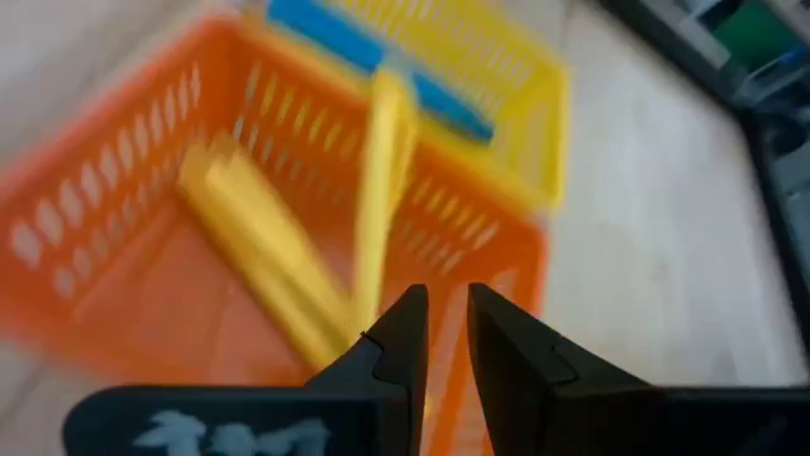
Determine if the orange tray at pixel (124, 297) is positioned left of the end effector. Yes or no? Yes
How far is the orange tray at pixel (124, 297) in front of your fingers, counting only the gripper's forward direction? 24mm more.
